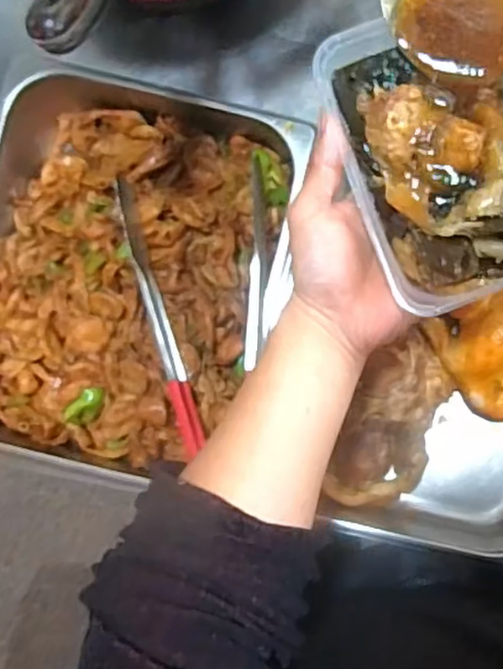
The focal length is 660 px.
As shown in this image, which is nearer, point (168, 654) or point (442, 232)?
point (168, 654)

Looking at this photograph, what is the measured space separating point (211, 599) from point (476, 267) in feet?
0.730

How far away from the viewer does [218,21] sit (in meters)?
0.643

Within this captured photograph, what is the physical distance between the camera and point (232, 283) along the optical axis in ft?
1.884

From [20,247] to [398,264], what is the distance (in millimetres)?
365

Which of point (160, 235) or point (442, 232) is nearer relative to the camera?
point (442, 232)

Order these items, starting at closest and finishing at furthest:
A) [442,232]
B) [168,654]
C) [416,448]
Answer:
[168,654] → [442,232] → [416,448]

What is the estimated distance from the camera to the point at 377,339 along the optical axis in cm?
38.4

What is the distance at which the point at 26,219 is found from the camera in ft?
2.078

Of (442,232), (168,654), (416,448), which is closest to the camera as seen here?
(168,654)

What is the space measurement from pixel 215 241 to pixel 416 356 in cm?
19.4

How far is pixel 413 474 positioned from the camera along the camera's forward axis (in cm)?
54.0

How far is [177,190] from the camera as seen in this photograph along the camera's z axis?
0.608m

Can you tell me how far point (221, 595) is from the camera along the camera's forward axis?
0.329 metres

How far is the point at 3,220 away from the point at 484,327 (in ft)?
1.363

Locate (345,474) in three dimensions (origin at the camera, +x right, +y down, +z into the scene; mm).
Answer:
(86, 123, 560)

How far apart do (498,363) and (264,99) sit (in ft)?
1.068

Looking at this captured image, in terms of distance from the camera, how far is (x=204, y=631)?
0.323 m

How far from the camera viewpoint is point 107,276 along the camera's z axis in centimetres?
57.4

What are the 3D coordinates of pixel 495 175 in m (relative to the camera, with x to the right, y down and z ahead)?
(0.135, -0.086, 0.346)

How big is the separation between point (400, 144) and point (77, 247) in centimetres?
33.0

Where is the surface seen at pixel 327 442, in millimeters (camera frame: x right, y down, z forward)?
(47, 63, 377)
